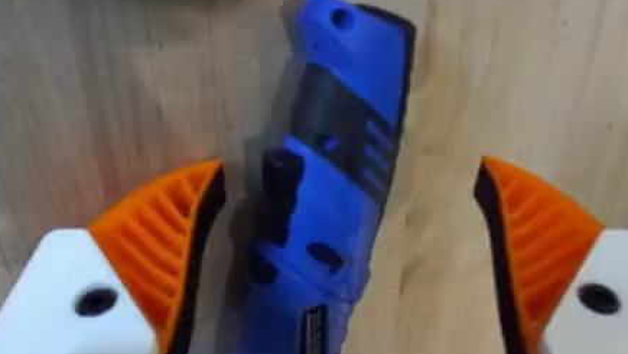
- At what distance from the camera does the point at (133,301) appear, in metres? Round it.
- 0.15 m
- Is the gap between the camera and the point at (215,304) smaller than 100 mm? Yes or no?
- no
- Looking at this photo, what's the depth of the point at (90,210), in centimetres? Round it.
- 18 cm
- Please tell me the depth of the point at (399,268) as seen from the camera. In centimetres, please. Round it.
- 28 cm
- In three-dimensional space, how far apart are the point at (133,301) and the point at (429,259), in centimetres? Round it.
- 19 cm
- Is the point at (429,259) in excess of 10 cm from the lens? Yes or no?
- yes
